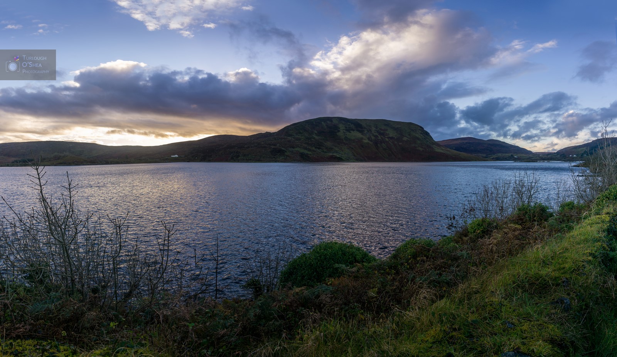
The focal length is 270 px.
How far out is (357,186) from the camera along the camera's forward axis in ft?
189

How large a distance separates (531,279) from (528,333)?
2.40 metres

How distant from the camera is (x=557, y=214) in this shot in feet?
47.3

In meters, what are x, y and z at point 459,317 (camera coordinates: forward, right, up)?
(5.93, 3.29, -3.04)

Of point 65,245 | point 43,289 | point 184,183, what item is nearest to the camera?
point 65,245

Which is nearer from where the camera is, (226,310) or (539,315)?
(539,315)

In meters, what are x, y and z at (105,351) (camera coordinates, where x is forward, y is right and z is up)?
(5.21, -3.88, -3.30)

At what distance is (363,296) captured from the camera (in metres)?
8.15

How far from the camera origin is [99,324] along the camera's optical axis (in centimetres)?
671

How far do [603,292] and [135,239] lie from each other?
24.5 m

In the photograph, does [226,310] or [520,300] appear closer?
[520,300]

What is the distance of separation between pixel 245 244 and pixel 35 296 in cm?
1319

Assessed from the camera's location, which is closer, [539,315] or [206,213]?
[539,315]

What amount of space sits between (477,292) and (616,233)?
5160 mm

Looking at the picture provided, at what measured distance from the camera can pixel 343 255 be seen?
13734mm

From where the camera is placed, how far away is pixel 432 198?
4066 centimetres

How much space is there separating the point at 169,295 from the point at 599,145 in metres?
31.7

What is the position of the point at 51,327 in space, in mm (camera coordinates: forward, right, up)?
(5949, -5629, -3251)

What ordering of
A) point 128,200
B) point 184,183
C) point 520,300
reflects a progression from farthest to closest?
point 184,183 → point 128,200 → point 520,300

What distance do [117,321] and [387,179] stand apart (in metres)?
68.3

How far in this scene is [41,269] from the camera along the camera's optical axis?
10703 mm

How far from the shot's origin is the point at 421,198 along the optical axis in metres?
40.8

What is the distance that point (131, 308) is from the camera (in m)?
8.30
